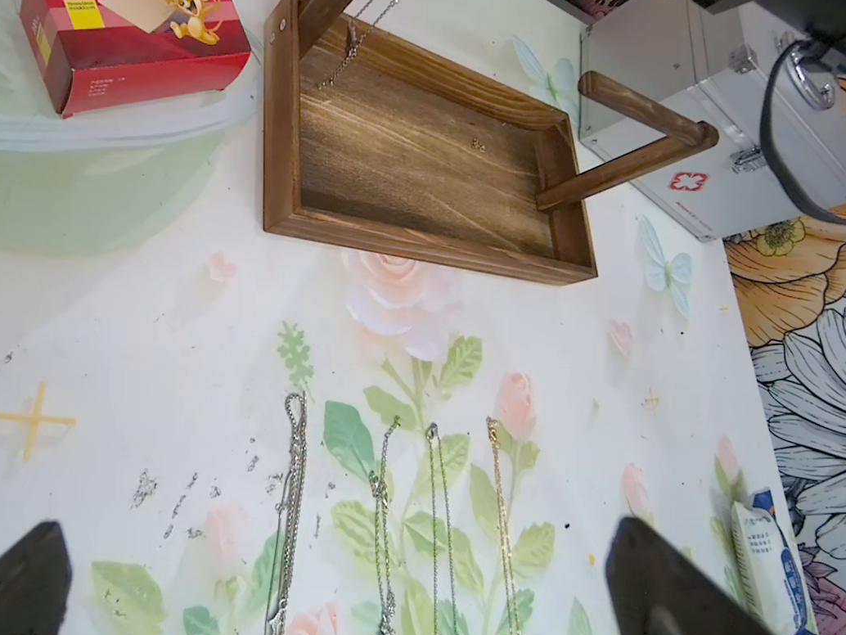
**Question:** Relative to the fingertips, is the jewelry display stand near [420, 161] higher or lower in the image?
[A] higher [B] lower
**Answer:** [A]

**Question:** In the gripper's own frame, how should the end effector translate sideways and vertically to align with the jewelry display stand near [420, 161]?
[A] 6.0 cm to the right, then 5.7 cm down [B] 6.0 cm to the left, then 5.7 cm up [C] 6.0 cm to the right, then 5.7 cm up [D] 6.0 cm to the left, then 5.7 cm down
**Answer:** [A]

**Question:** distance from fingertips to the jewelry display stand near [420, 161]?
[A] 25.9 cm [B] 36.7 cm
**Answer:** [B]

